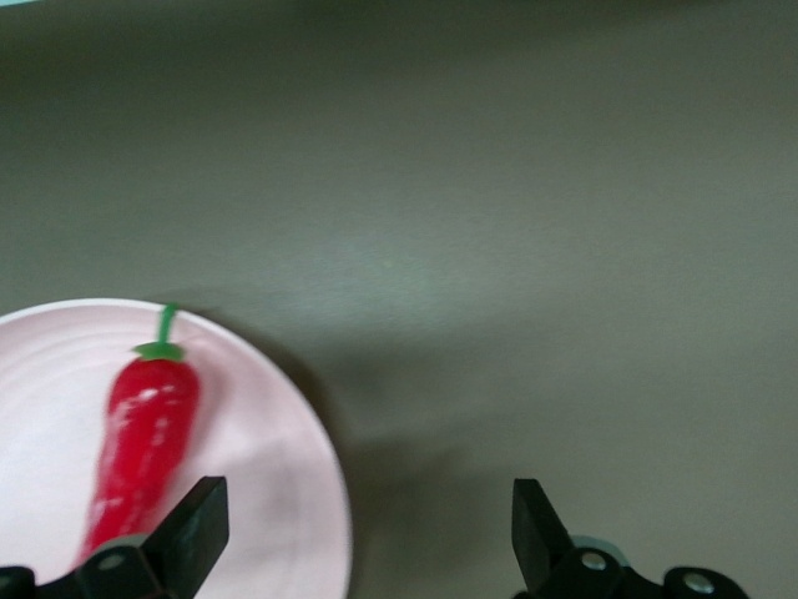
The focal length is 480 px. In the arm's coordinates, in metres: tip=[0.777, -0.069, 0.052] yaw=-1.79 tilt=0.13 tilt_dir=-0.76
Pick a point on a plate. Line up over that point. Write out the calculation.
Plate: pixel (262, 437)
Spot straight below the gripper: (372, 443)
Gap right in the picture ≈ -0.049 m
Gap up in the picture ≈ 0.007 m
Picture right, in the arm's axes = (cos(yaw), sin(yaw)) = (cos(-1.79), sin(-1.79)) = (-0.217, -0.976)
Picture up, in the arm's axes = (-sin(yaw), cos(yaw)) = (0.976, -0.217)
Move = gap right * picture right + gap up * picture up = -0.049 * (-0.217, -0.976) + 0.007 * (0.976, -0.217) = (0.017, 0.046) m
Target = tip + move = (0.777, -0.069) + (0.017, 0.046) = (0.794, -0.023) m
Length of the move = sqrt(0.017^2 + 0.046^2) = 0.049 m
Lined up before the move (within 0.02 m)? 0.049 >= 0.02, so no
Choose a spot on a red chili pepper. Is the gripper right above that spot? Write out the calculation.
Red chili pepper: pixel (153, 399)
Spot straight below the gripper: (372, 443)
Gap right in the picture ≈ -0.083 m
Gap up in the picture ≈ 0.029 m
Picture right, in the arm's axes = (cos(yaw), sin(yaw)) = (cos(-1.79), sin(-1.79)) = (-0.217, -0.976)
Picture up, in the arm's axes = (-sin(yaw), cos(yaw)) = (0.976, -0.217)
Move = gap right * picture right + gap up * picture up = -0.083 * (-0.217, -0.976) + 0.029 * (0.976, -0.217) = (0.046, 0.075) m
Target = tip + move = (0.777, -0.069) + (0.046, 0.075) = (0.823, 0.006) m
Length of the move = sqrt(0.046^2 + 0.075^2) = 0.088 m
Lined up (within 0.02 m)? 0.088 >= 0.02, so no
